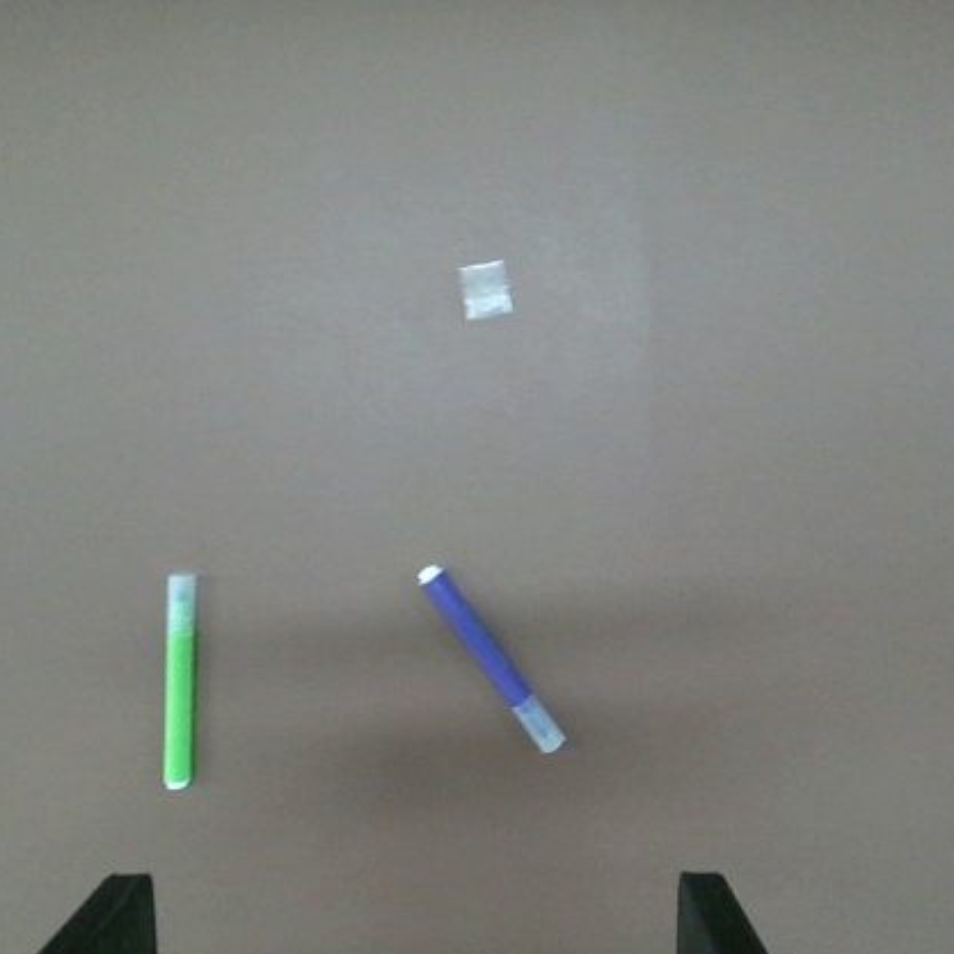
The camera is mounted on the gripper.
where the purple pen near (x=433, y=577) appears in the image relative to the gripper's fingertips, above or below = above
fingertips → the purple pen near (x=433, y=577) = 14.2 in
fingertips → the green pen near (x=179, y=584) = 15.9 in
